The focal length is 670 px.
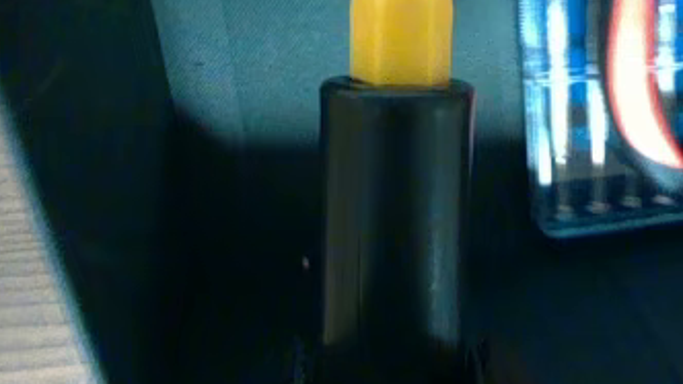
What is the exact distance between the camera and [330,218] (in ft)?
0.261

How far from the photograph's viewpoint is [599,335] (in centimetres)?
16.2

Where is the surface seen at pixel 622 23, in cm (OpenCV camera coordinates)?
(6.8, -4.0, 15.3)

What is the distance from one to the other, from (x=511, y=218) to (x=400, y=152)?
0.431 feet

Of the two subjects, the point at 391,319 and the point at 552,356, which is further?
the point at 552,356

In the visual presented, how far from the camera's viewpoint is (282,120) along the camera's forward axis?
0.189 meters

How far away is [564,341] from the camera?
162 mm

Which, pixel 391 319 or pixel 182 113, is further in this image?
pixel 182 113

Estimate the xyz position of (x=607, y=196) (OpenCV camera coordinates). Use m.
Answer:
(0.076, 0.001, 0.186)

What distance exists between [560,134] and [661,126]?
2.8 centimetres

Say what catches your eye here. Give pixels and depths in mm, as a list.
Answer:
- case (601, 196): 186 mm
- box (3, 79): 106 mm

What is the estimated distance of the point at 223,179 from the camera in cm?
19.6

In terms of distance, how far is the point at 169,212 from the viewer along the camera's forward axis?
179 mm

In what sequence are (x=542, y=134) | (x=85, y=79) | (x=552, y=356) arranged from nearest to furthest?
1. (x=85, y=79)
2. (x=552, y=356)
3. (x=542, y=134)

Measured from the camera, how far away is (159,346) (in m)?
0.158

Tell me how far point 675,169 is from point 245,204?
11.9cm

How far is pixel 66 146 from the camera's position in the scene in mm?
125
